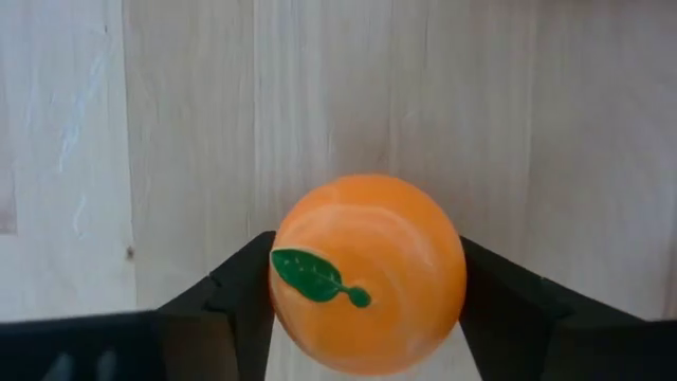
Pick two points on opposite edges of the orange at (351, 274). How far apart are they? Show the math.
Physical size ≈ 4.7 cm
Opposite edges: (270, 274), (465, 274)
Size in pixels = 465 - 270 = 195 px
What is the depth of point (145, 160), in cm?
12.5
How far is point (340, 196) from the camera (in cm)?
8.0
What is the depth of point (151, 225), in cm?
12.7
